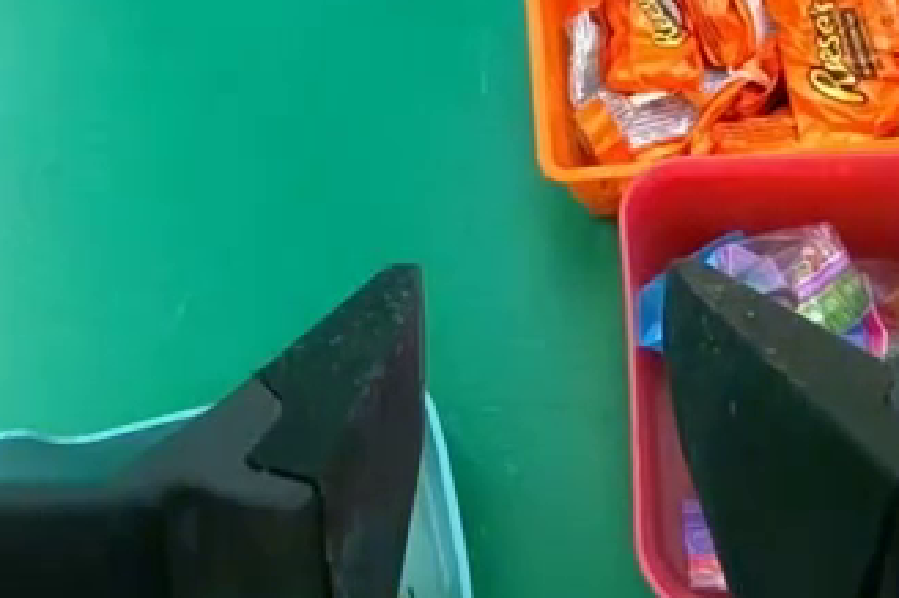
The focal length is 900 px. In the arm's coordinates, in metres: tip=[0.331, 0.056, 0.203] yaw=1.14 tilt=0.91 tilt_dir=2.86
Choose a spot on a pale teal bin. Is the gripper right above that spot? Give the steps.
Pale teal bin: pixel (23, 456)
Spot straight below the gripper: (609, 554)
Offset right in the image ~ -0.176 m
Offset up in the image ~ 0.025 m
Image right, in the arm's axes = (cos(yaw), sin(yaw)) = (cos(1.14), sin(1.14)) = (0.418, 0.909)
Image up, in the arm's axes = (-sin(yaw), cos(yaw)) = (-0.909, 0.418)
Move = offset right * image right + offset up * image up = -0.176 * (0.418, 0.909) + 0.025 * (-0.909, 0.418) = (-0.096, -0.150) m
Target = tip + move = (0.331, 0.056) + (-0.096, -0.150) = (0.235, -0.094) m
Length of the move = sqrt((-0.096)**2 + (-0.150)**2) = 0.178 m
Lined up (within 0.02 m)? 0.178 >= 0.02, so no
